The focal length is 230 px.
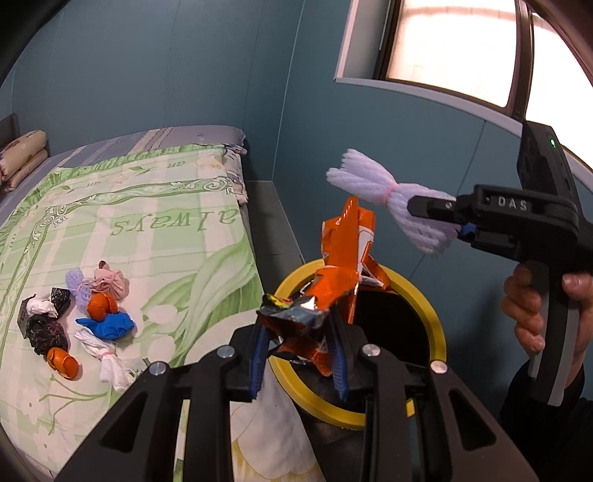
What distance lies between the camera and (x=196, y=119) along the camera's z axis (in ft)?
4.327

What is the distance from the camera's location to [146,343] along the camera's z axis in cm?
26.8

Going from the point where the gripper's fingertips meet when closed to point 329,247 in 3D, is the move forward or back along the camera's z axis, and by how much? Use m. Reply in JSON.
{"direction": "forward", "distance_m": 0.029}

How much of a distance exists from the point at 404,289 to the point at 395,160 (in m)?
0.331

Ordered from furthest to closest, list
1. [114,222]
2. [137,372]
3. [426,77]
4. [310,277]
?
[426,77] > [114,222] > [310,277] > [137,372]

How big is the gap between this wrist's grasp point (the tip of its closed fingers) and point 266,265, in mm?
984

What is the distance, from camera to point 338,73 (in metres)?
0.688

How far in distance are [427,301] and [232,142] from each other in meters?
1.187

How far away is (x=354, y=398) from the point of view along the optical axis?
0.066 metres

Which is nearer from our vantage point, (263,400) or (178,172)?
(263,400)

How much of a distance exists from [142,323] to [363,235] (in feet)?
1.142

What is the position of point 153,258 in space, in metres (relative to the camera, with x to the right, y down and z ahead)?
(-0.289, 0.014, 0.395)

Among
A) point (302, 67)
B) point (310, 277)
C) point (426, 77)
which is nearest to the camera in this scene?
point (310, 277)

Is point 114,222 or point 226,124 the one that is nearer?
point 114,222

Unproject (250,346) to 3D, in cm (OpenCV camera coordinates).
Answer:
(-1.8, 3.7, 8.3)

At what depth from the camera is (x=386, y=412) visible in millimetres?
50

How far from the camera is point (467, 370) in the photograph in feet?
1.010

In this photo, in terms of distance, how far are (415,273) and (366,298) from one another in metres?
0.164

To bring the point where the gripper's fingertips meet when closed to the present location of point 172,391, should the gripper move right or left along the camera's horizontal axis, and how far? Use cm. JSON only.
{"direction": "left", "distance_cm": 4.3}

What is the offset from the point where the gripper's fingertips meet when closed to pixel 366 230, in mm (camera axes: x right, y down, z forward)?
(48, -49, 20)

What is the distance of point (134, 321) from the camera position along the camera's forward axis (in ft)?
0.950

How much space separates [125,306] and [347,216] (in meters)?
0.385

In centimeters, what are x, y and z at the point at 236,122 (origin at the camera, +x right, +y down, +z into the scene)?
(-43.9, -94.2, 143.3)

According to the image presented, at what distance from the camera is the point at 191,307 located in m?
0.335

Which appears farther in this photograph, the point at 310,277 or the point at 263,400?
the point at 310,277

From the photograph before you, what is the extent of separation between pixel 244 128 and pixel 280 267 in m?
1.099

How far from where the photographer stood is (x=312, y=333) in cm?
10.7
